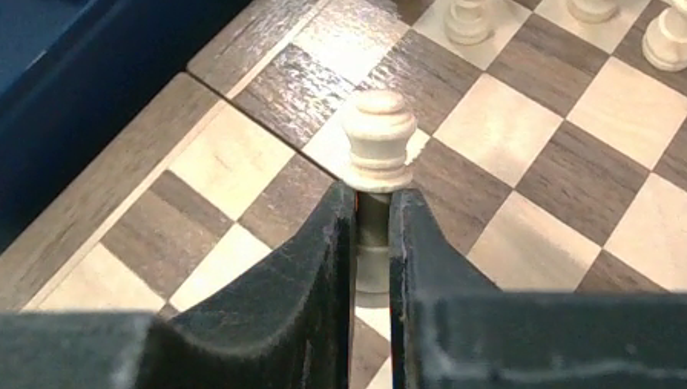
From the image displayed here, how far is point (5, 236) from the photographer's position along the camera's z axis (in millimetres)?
229

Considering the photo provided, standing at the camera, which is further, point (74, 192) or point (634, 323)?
point (74, 192)

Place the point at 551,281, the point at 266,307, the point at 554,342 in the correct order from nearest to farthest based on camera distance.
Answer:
the point at 554,342 < the point at 266,307 < the point at 551,281

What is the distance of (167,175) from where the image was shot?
0.715 ft

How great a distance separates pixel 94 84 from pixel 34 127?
0.074ft

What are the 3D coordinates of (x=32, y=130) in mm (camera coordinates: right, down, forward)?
(-94, -20, 210)

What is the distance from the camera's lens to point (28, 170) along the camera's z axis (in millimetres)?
217

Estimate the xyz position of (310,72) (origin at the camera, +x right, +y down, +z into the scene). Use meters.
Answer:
(-0.011, -0.042, 0.224)

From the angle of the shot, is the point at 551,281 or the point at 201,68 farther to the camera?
the point at 201,68

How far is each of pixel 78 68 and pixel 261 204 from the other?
2.79 inches

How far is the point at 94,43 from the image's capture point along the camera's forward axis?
0.211 meters

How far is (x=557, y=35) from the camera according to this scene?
21.7 centimetres

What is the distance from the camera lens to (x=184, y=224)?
0.211 metres

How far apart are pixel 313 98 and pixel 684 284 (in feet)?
0.413

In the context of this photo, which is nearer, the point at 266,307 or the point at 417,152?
the point at 266,307

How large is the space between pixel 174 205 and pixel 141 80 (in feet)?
0.167

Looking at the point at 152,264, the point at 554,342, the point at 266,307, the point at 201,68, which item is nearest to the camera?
the point at 554,342

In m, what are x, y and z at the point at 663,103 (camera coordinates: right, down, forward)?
(0.102, -0.029, 0.202)

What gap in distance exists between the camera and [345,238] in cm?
12.5

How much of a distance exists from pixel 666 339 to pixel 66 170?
0.734 ft

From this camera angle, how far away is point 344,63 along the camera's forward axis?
22.4 centimetres

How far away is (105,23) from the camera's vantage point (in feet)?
0.690

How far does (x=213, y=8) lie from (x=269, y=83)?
0.044 m
